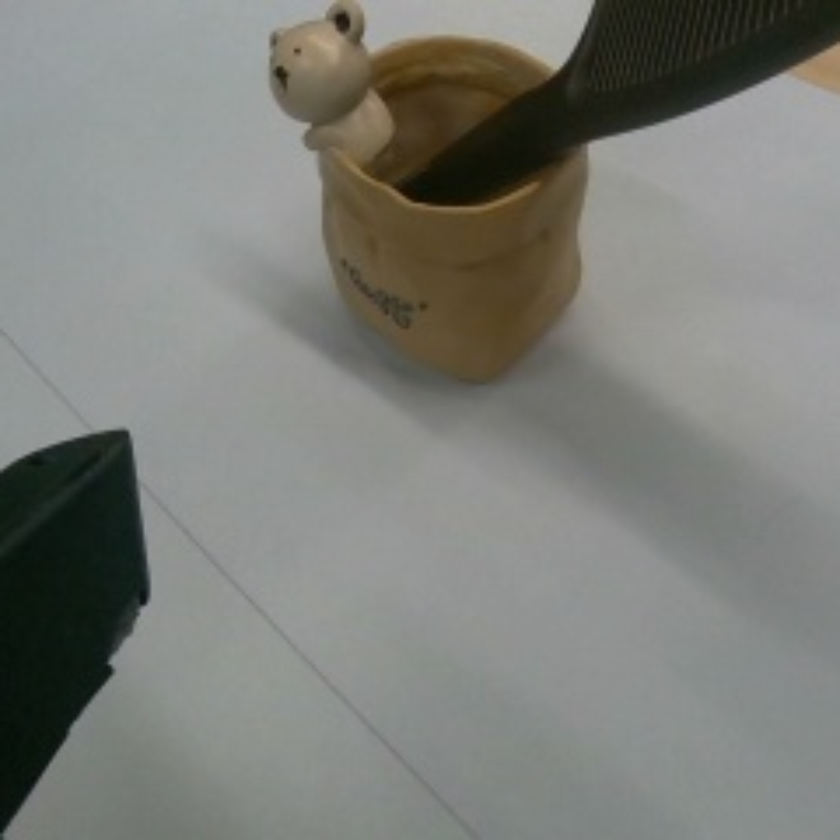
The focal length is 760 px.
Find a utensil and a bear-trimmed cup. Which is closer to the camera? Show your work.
Utensil: pixel (670, 54), depth ≈ 14.6 cm
Bear-trimmed cup: pixel (456, 274), depth ≈ 20.4 cm
Depths: 14.6 < 20.4
Closer: utensil
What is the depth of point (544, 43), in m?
0.347
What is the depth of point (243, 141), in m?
0.329
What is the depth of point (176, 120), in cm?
34.1
